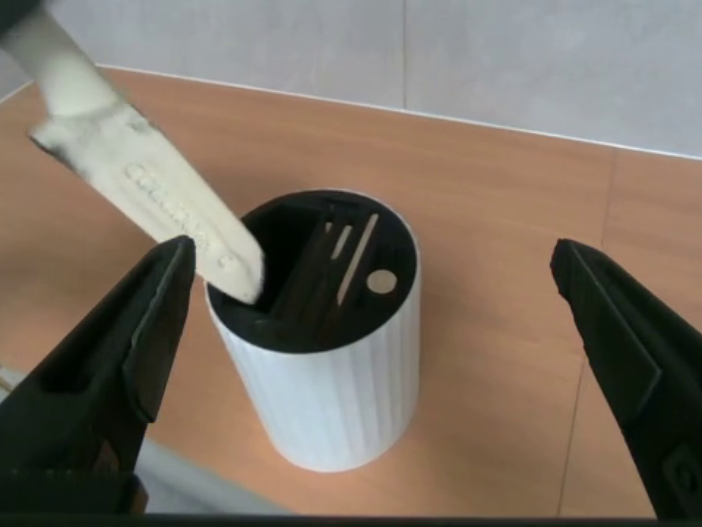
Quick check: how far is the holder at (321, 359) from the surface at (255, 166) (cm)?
50.8 cm
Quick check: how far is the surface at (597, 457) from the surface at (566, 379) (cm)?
7.5 cm
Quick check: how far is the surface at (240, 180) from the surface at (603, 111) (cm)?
51.3 cm
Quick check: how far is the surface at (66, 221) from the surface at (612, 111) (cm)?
79.2 cm
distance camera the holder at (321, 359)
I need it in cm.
29.6 cm
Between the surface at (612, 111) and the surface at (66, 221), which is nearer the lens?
the surface at (612, 111)
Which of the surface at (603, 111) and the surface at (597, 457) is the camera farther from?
the surface at (603, 111)
